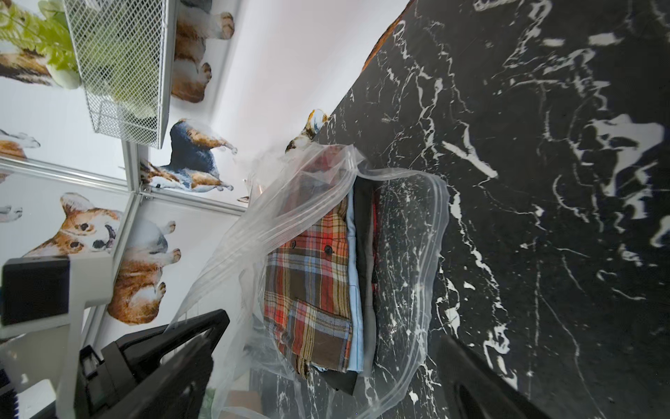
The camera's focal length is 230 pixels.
### Along the optical axis, what's the offset from the point at (424, 239) to the point at (293, 55), in centimetres?
19.5 centimetres.

### How far is the shirt @ (308, 283) away from the point at (424, 239), in centimetres?
16.5 centimetres.

### i need the depth for the shirt @ (308, 283)
Give it in centimetres.
33.2 centimetres.

### How far back from the lens is the point at (508, 263), in centimetres?
21.0 centimetres.

### What's the distance to the point at (74, 84) from the camera position, in centimetres?
35.0 centimetres.

